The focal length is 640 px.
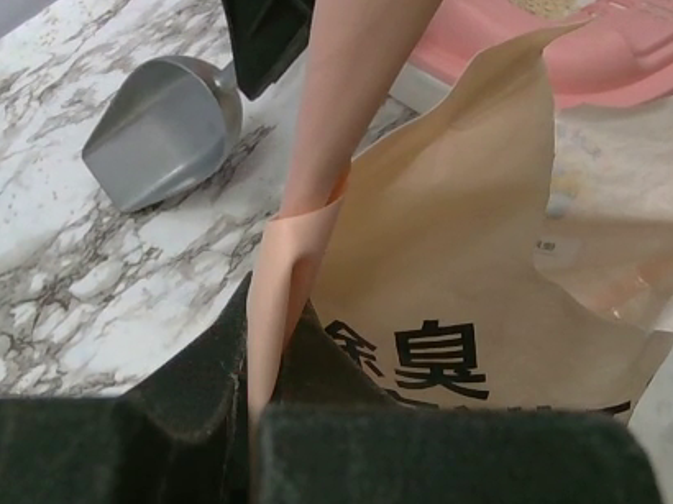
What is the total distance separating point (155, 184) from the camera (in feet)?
1.446

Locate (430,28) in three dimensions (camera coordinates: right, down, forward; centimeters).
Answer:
(5.0, -12.0, 34.0)

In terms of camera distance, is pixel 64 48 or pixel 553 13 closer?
pixel 553 13

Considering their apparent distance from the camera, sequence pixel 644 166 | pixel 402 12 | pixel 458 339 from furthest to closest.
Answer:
pixel 644 166
pixel 458 339
pixel 402 12

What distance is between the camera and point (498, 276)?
0.149m

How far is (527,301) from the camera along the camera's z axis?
0.155 meters

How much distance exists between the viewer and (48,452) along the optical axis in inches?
1.28

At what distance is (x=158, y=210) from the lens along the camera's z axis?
0.454 meters

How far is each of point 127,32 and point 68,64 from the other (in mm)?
62

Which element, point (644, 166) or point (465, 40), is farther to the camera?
point (465, 40)

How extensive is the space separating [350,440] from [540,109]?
103 millimetres

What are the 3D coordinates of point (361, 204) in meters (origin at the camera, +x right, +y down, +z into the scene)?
(0.005, -0.010, 0.132)

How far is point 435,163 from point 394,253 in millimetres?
23

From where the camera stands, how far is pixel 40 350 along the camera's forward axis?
0.416m

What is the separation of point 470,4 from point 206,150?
195mm

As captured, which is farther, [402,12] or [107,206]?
[107,206]

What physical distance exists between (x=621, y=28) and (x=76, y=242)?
1.218 feet

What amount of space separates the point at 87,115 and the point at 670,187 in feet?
1.534

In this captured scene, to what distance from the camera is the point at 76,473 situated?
3.3 centimetres

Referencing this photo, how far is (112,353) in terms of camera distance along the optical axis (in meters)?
0.404

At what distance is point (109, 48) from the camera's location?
565mm

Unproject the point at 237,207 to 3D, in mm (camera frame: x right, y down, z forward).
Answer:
(-69, -31, 439)

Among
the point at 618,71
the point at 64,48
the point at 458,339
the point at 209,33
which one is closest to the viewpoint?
the point at 458,339
